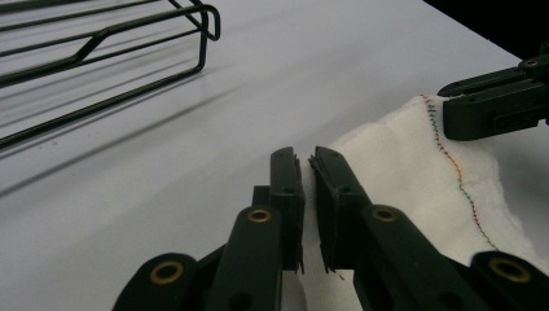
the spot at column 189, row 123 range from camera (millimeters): 166
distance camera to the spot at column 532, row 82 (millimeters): 137
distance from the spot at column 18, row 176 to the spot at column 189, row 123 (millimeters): 82
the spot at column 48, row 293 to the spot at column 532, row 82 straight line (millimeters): 231
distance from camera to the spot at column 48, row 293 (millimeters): 105
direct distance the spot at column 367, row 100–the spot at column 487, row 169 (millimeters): 93
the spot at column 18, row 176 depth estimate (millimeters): 127
